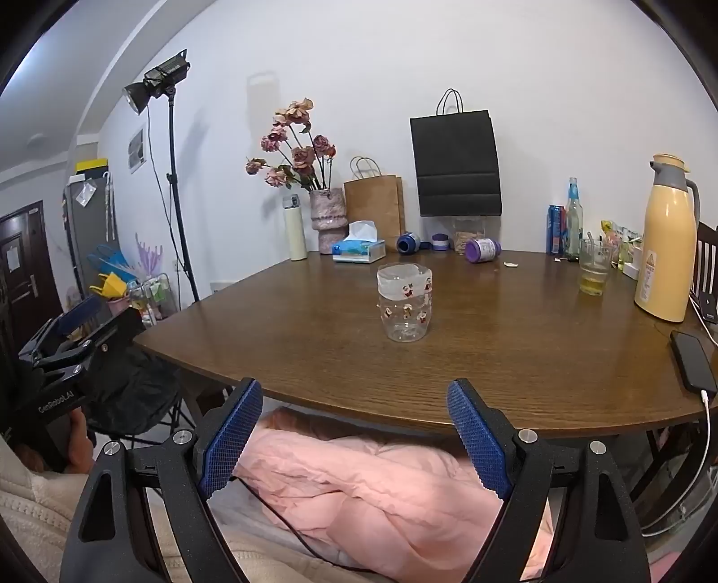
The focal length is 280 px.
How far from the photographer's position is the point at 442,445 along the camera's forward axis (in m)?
0.261

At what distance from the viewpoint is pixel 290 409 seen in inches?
18.07

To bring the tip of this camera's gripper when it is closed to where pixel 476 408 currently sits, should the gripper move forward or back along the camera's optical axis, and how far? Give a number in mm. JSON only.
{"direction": "back", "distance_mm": 42}

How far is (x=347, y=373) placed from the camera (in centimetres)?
31.3

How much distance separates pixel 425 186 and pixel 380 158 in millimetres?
239

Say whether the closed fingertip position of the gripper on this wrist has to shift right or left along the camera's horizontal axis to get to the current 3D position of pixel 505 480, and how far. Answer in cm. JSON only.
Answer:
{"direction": "right", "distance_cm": 4.1}

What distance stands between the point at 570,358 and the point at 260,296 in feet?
2.017

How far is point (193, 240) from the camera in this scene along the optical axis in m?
1.460

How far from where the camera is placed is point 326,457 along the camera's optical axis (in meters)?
0.257

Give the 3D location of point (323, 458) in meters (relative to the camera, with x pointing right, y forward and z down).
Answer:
(-0.032, 0.256, 0.161)

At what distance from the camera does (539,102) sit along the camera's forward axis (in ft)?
1.889

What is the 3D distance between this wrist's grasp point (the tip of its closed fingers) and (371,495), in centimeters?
15.5

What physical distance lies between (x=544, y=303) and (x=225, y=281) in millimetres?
1512

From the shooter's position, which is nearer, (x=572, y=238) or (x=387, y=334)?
(x=387, y=334)

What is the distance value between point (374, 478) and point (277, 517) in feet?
0.460

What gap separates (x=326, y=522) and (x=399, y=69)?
1.198 meters

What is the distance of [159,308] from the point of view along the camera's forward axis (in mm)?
1717

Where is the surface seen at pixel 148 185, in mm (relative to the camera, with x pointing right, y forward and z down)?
(-1542, 1489, -894)

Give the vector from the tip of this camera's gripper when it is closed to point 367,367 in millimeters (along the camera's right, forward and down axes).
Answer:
(14, 189, 37)

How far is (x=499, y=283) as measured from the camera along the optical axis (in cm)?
53.7

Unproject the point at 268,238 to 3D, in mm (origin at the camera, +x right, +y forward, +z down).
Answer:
(-405, 1229, -311)

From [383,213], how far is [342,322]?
0.586 m

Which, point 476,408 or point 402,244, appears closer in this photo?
point 476,408

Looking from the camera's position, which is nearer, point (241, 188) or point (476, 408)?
point (476, 408)

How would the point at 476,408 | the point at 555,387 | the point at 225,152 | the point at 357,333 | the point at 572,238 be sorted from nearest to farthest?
the point at 476,408 < the point at 555,387 < the point at 357,333 < the point at 572,238 < the point at 225,152

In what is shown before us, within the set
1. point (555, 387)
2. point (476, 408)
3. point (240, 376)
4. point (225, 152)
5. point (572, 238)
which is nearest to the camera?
point (476, 408)

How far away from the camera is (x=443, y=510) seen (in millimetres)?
170
